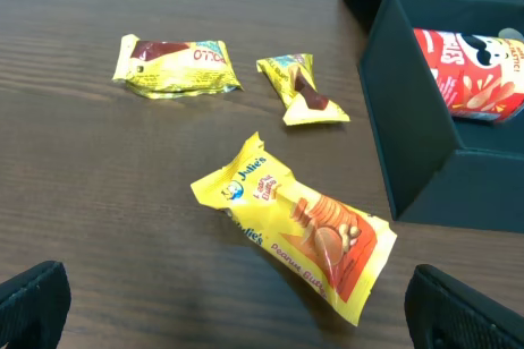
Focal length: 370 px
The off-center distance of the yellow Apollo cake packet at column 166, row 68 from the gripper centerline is 5.6 cm to the left.
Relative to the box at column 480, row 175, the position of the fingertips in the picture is lower.
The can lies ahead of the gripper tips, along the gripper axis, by 20.1 cm.
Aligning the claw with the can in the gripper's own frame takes 18.6 cm to the right and 0.9 cm up.
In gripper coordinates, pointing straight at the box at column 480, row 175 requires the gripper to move down.
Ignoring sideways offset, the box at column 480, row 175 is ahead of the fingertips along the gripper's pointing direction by 10.9 cm.
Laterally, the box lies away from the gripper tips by 13.8 cm to the right.
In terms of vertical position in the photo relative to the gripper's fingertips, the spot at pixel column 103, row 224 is further up.
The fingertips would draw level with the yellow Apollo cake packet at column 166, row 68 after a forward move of 22.7 cm.
